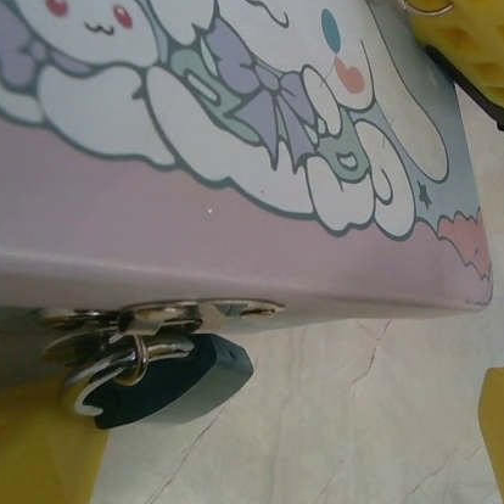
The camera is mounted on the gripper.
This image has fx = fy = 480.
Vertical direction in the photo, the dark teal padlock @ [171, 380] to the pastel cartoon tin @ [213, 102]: up.
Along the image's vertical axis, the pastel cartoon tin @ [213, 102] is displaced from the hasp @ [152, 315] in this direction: up.
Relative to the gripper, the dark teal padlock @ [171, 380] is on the left.
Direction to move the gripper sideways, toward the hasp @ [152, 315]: left.
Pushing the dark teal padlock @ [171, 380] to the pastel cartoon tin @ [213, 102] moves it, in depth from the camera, closer
